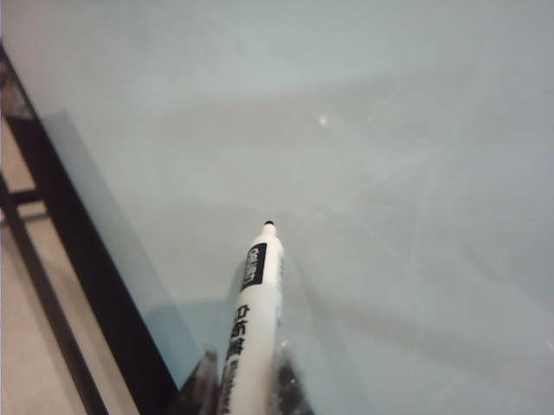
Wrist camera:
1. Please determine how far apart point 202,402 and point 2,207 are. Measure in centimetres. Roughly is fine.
54 centimetres.
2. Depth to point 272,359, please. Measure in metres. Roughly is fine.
0.09 metres.
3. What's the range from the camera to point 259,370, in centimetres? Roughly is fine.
9 centimetres.
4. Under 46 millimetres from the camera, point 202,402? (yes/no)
No.
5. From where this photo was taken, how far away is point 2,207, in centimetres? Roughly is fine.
50 centimetres.
